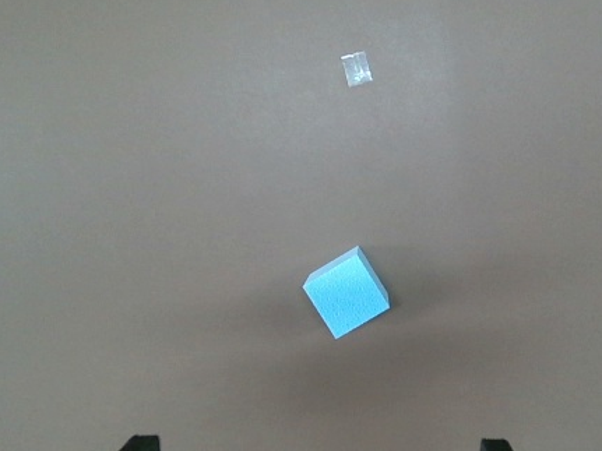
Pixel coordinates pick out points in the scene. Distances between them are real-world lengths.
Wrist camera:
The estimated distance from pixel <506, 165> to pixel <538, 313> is 159 millimeters.
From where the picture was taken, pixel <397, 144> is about 538 millimeters away.
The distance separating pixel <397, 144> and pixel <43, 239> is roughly 379 millimeters.
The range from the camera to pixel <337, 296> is 505 millimeters.
